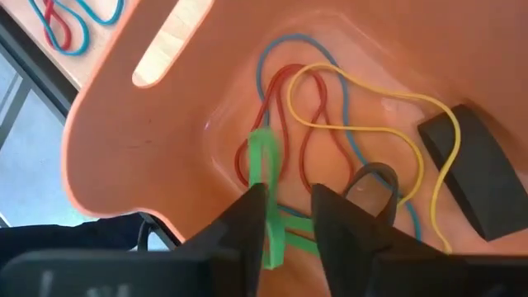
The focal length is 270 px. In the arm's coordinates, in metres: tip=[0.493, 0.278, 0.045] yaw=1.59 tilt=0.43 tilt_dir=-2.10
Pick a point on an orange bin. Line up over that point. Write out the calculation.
Orange bin: at (154, 135)
Spot straight below the gripper: (309, 173)
Offset right in the image ≈ -0.064 m
Offset up in the image ≈ 0.022 m
Image right, in the arm's axes = (cos(yaw), sin(yaw)) = (cos(1.59), sin(1.59)) = (-0.019, 1.000)
Image up, in the arm's axes = (-sin(yaw), cos(yaw)) = (-1.000, -0.019)
Move = offset right · image right + offset up · image up = -0.064 · (-0.019, 1.000) + 0.022 · (-1.000, -0.019) = (-0.021, -0.064) m
New position = tip + move = (0.493, 0.278) + (-0.021, -0.064) = (0.472, 0.214) m
Distance to move = √((-0.021)² + (-0.064)²) = 0.067 m
Lined up already (within 0.02 m)? 0.067 ≥ 0.02, so no
